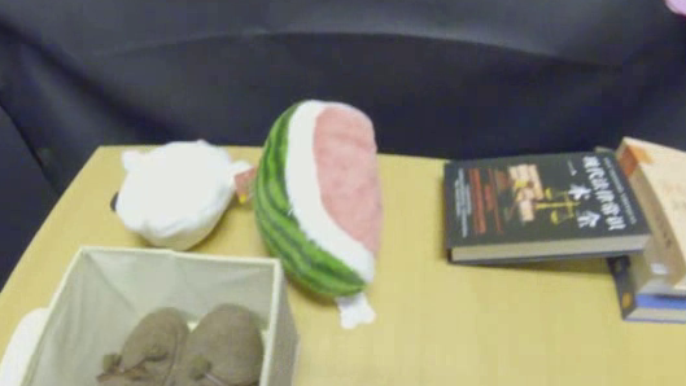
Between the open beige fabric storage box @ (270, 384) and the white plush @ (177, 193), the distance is 30.9 cm.
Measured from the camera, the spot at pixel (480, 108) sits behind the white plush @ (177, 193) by 25.1 cm.
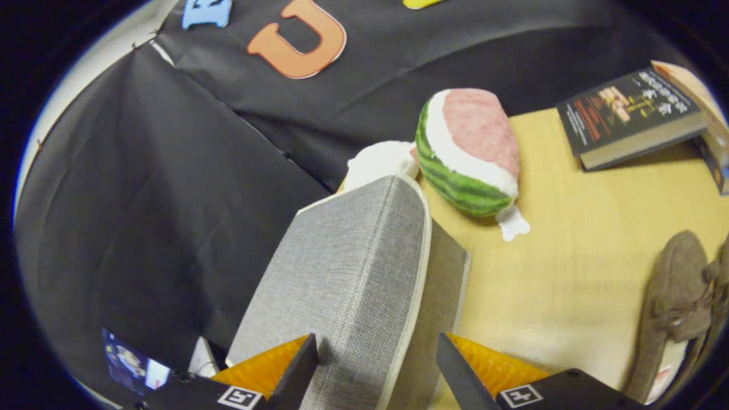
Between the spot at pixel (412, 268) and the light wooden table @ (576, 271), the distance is 19.7 cm.
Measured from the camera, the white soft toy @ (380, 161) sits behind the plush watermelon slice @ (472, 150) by 18.8 cm.
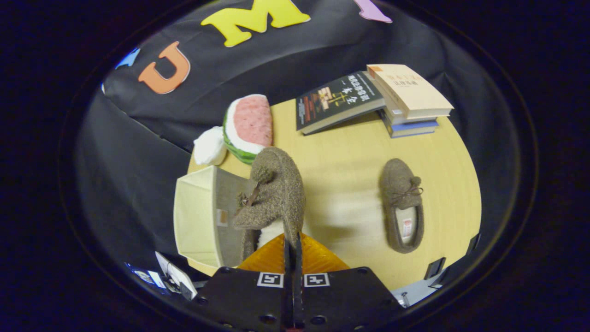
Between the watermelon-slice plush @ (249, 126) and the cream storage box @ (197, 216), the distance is 36.4 cm.
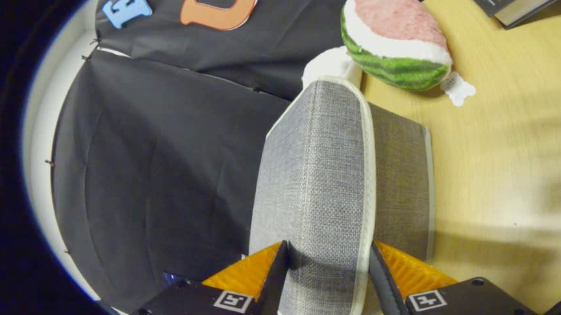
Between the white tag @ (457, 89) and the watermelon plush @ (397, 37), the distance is 11.5 cm.
